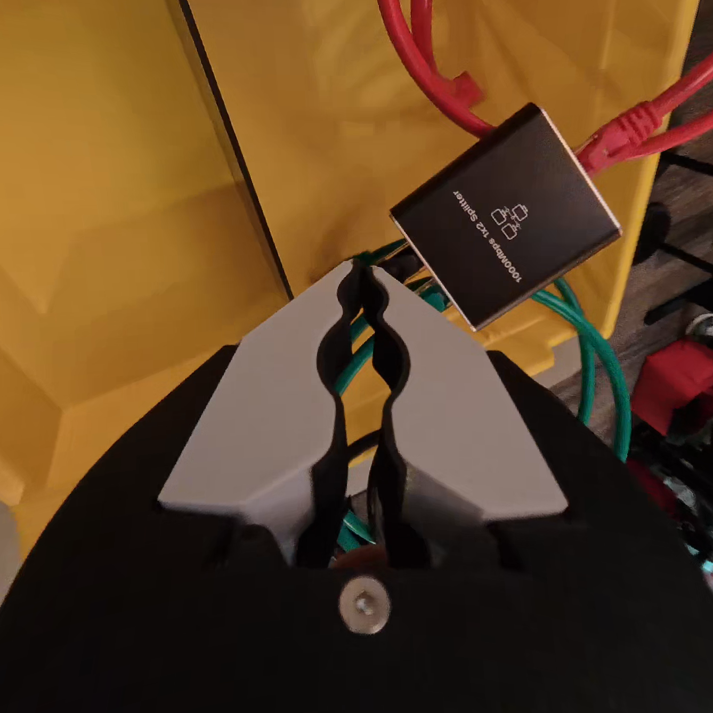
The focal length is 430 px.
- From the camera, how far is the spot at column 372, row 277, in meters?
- It's roughly 0.121 meters from the lens.
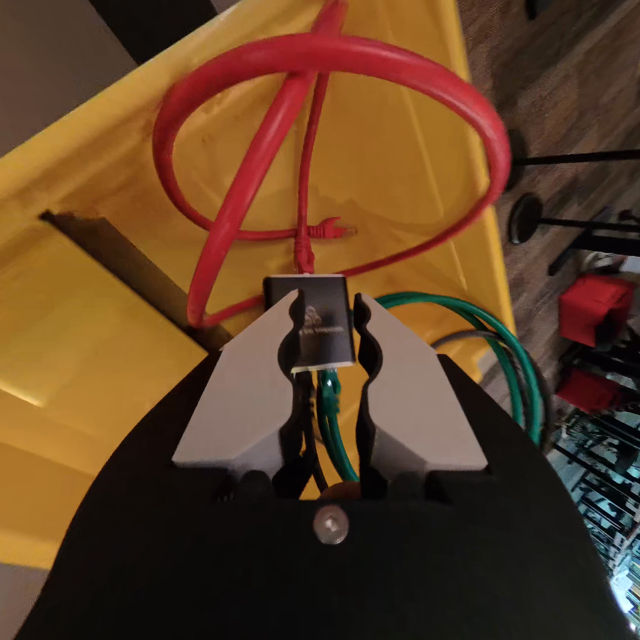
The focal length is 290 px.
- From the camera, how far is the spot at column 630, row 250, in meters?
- It's roughly 1.552 meters from the lens.
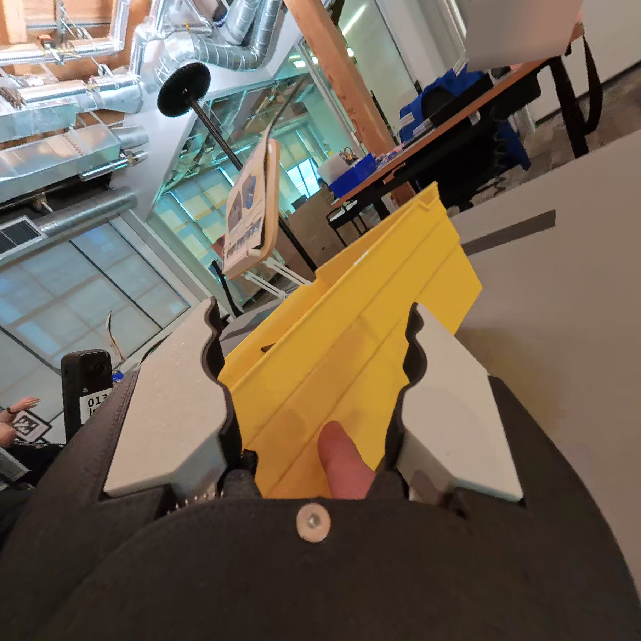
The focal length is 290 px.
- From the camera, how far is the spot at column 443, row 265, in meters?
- It's roughly 0.220 meters from the lens.
